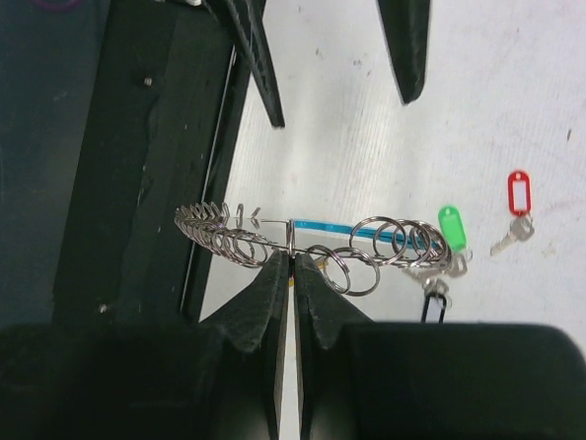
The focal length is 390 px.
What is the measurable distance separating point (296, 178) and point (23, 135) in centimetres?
29.3

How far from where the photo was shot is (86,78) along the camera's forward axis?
40.7 cm

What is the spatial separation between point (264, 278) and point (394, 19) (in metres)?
0.095

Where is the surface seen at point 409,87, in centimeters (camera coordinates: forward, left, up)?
(13.2, -4.0, 4.6)

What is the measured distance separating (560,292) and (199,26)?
47.7cm

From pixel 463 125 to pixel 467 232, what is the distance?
0.113 metres

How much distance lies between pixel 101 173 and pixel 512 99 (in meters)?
0.443

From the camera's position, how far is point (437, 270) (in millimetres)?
408

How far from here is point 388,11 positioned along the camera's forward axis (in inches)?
5.15

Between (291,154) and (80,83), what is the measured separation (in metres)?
0.236

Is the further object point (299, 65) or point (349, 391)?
point (299, 65)

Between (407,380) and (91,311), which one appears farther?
(91,311)

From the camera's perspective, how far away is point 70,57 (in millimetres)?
407

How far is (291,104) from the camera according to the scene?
40.7 cm

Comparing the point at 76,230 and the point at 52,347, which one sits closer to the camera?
the point at 52,347

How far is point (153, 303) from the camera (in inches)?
16.22

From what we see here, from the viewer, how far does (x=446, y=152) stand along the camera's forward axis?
0.406 m

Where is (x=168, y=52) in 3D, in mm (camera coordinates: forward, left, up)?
(405, 131, 176)

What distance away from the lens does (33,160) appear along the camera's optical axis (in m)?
0.410

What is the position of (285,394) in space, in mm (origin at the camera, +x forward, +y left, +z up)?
(412, 8, -184)

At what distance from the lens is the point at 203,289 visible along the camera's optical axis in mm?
414
